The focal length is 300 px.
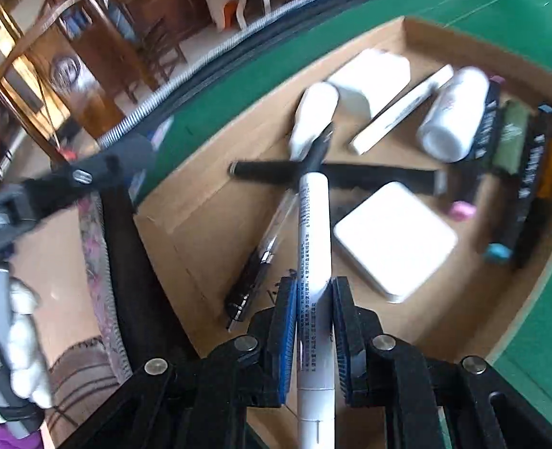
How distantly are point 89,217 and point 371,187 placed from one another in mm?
259

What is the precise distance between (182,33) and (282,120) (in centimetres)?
292.0

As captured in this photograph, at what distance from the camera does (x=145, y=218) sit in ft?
0.63

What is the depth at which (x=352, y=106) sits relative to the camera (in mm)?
202

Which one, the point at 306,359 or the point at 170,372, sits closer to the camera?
the point at 170,372

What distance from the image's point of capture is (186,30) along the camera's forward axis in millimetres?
2346

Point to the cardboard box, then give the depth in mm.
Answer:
(550, 240), 108 mm

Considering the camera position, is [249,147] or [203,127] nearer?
[249,147]

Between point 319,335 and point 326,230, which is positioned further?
point 326,230

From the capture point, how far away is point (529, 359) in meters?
0.10

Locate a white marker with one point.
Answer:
(313, 249)

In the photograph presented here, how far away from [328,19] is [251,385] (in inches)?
15.81

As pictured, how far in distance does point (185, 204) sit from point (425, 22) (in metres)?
0.26

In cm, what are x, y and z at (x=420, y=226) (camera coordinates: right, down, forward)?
(7.0, 0.1, 13.2)

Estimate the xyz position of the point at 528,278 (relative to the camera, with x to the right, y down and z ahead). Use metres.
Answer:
(0.123, 0.029, 0.105)

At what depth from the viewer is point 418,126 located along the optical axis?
7.24 inches

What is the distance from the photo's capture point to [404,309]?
139 millimetres

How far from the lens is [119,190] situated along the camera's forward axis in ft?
0.88

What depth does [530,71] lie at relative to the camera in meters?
0.14
